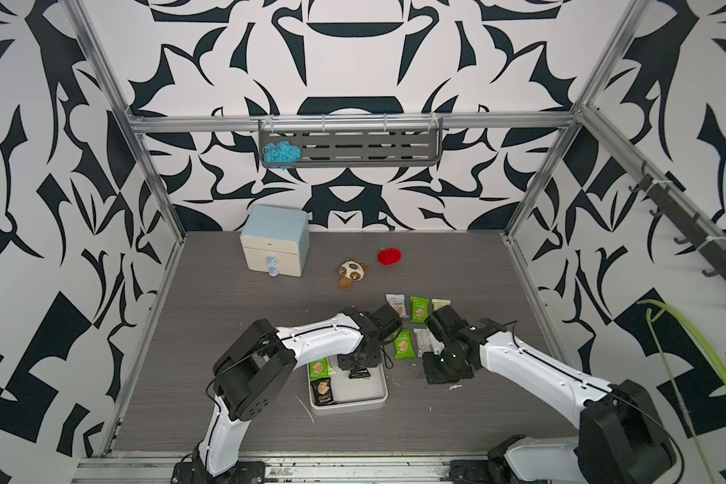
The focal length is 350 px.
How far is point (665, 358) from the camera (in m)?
0.680
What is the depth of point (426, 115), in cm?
94.0
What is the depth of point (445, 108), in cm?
92.5
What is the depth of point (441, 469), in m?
0.772
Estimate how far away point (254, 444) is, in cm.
80.9
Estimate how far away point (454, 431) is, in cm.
82.6
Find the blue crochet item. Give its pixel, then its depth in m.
(283, 153), 0.921 m
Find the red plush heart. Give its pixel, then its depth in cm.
(391, 256), 113.7 cm
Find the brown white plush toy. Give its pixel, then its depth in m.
(351, 270), 1.082 m
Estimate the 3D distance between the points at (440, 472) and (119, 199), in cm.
103.7
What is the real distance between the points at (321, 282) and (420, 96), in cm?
58.3
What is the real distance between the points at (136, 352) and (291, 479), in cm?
57.2
